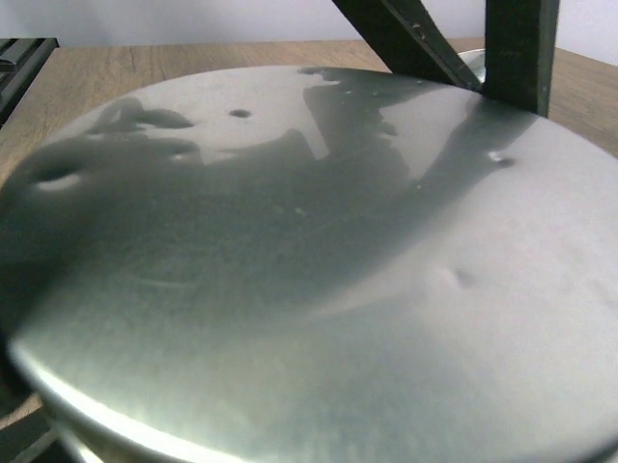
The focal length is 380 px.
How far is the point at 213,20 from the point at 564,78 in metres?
0.464

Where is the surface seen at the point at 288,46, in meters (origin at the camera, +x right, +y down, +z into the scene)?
(-0.025, -0.246, 0.499)

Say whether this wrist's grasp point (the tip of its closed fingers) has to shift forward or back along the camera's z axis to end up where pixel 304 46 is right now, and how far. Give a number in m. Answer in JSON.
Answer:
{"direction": "forward", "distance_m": 0.408}

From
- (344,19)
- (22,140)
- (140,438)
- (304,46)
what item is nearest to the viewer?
(140,438)

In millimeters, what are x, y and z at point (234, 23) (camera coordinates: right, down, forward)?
(-105, -299, 538)

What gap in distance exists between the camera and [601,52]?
1.795ft

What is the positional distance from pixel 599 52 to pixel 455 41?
20.5 centimetres

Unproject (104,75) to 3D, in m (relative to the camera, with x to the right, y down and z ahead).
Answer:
(-0.204, -0.157, 0.376)

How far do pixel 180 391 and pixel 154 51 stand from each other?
1.701 feet

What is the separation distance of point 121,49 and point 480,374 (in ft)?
1.785

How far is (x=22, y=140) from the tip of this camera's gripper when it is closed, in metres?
0.280

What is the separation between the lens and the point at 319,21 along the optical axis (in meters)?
0.575

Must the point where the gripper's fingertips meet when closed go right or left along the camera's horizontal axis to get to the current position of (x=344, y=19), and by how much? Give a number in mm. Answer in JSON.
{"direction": "right", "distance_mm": 57}

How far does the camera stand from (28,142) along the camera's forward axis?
0.855 feet

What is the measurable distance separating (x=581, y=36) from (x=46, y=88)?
715mm

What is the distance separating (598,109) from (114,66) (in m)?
0.501

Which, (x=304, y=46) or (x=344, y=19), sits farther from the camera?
(x=344, y=19)

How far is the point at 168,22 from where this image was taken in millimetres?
512

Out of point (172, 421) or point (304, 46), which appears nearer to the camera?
point (172, 421)

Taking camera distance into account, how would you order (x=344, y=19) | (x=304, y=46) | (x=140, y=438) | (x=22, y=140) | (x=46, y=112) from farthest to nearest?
(x=344, y=19) > (x=304, y=46) > (x=46, y=112) > (x=22, y=140) > (x=140, y=438)

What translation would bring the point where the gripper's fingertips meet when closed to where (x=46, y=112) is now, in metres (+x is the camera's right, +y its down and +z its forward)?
(-0.212, -0.131, 0.206)

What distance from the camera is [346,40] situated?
54.7 centimetres

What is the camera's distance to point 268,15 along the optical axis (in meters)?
0.548

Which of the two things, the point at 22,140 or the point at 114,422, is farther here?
the point at 22,140

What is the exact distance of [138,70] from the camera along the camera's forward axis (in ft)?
1.287

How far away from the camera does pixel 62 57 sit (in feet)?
1.381

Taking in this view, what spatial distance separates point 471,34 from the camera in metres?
0.672
